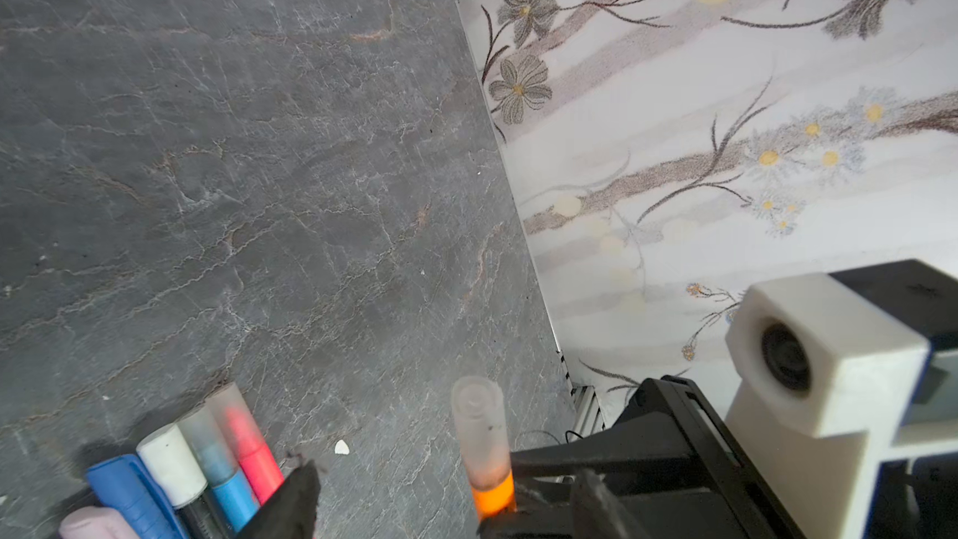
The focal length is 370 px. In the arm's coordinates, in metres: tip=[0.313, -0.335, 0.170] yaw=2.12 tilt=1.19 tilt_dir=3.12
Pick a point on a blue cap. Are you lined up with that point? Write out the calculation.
Blue cap: pixel (128, 491)
Where the gripper would land, going straight down: (191, 468)
Gap right in the picture ≈ -0.022 m
Gap up in the picture ≈ -0.008 m
Picture right, in the arm's axes = (cos(yaw), sin(yaw)) = (cos(2.12), sin(2.12)) = (-0.522, 0.853)
Picture up, in the arm's axes = (-sin(yaw), cos(yaw)) = (-0.853, -0.522)
Move = gap right × picture right + gap up × picture up = -0.022 × (-0.522, 0.853) + (-0.008) × (-0.853, -0.522) = (0.018, -0.015) m
Target = tip + move = (0.313, -0.335) + (0.018, -0.015) = (0.331, -0.350) m
Length of the move = √(0.018² + (-0.015)²) = 0.023 m
Lined up (within 0.02 m)? 0.023 ≥ 0.02, so no
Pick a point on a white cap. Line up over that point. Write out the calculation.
White cap: pixel (164, 452)
Where the gripper would land, going straight down: (191, 468)
Gap right in the picture ≈ -0.014 m
Gap up in the picture ≈ 0.006 m
Picture right, in the arm's axes = (cos(yaw), sin(yaw)) = (cos(2.12), sin(2.12)) = (-0.522, 0.853)
Picture up, in the arm's axes = (-sin(yaw), cos(yaw)) = (-0.853, -0.522)
Move = gap right × picture right + gap up × picture up = -0.014 × (-0.522, 0.853) + 0.006 × (-0.853, -0.522) = (0.002, -0.015) m
Target = tip + move = (0.313, -0.335) + (0.002, -0.015) = (0.315, -0.350) m
Length of the move = √(0.002² + (-0.015)²) = 0.015 m
Lined up before moving (within 0.02 m)? 0.015 < 0.02, so yes
